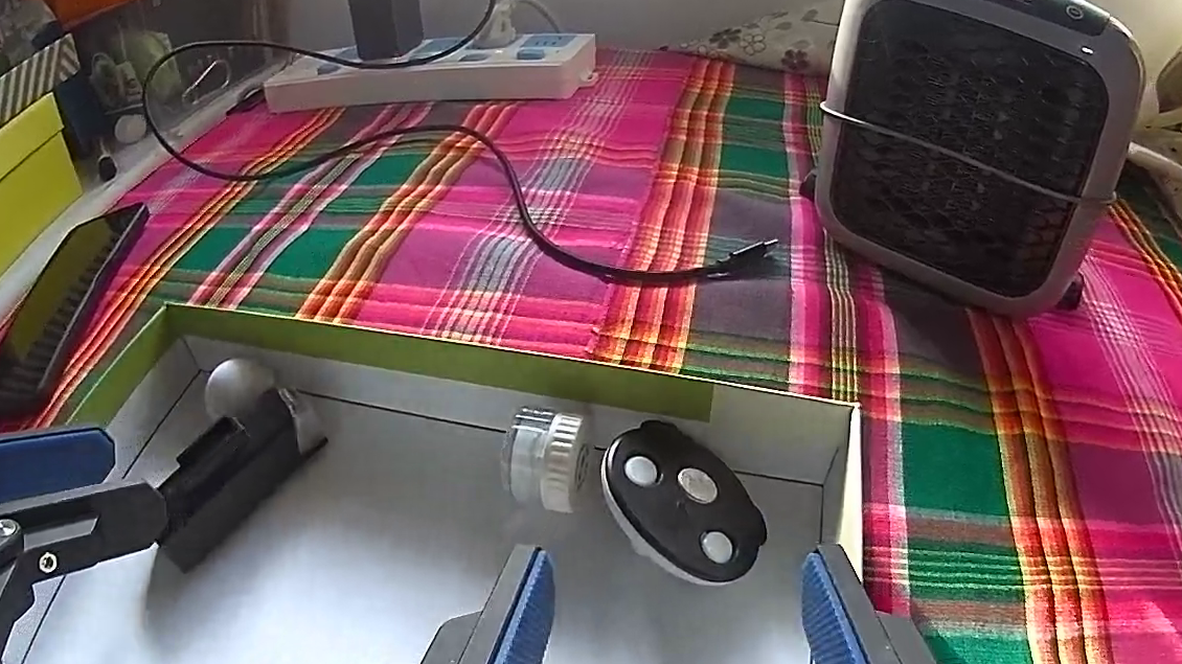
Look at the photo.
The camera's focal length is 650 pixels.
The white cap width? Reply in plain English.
A gripper closing on the white cap needs an opening of about 0.022 m.
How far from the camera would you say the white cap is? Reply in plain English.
Judging by eye, the white cap is 0.155 m from the camera.
